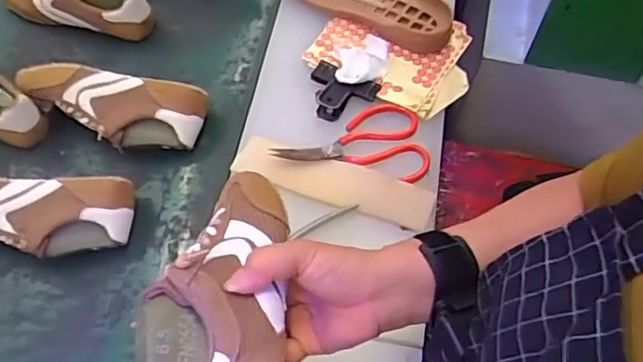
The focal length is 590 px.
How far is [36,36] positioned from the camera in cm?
89.1

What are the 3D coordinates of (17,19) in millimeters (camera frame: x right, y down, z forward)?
(-469, -250, 905)

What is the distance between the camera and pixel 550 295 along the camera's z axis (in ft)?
0.942

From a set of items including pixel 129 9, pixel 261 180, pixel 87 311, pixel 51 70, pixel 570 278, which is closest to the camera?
pixel 570 278

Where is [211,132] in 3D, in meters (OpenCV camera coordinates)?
(-0.148, -0.065, 0.789)

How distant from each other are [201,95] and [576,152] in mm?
630

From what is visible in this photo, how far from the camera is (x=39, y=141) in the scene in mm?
794

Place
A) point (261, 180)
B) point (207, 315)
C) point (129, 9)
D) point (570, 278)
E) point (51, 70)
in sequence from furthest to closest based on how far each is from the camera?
point (129, 9) → point (51, 70) → point (261, 180) → point (207, 315) → point (570, 278)

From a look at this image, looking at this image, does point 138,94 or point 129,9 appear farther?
point 129,9

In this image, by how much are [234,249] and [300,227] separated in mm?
243

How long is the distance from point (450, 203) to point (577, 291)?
2.359 feet

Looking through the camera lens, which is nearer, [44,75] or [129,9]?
[44,75]

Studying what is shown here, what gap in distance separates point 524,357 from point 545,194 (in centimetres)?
20.4

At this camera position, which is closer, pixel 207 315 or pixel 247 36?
pixel 207 315

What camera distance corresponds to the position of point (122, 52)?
86.3cm

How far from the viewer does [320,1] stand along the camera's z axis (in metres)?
0.812

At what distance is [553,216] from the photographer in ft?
1.435

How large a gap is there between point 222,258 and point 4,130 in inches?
19.87

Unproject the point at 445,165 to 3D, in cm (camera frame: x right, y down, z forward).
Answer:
(21.8, -2.8, 102.5)

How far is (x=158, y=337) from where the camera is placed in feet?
1.201

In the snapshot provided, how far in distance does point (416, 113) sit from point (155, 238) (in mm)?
357

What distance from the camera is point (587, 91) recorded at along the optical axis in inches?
35.82

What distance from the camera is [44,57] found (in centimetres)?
87.8
